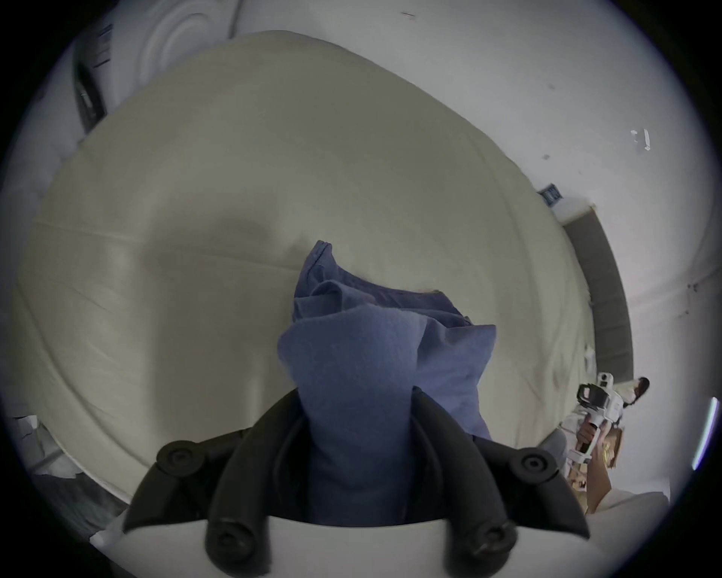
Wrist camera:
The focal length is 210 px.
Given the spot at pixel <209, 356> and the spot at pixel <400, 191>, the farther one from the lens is the spot at pixel <400, 191>.
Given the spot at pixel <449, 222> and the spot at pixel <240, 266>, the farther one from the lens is the spot at pixel <449, 222>.
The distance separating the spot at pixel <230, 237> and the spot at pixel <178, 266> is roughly 5.0cm.
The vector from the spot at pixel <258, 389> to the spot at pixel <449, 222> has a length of 28.8cm.
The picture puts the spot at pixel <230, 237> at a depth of 14.9cm.
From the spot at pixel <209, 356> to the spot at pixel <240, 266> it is 7.2cm.
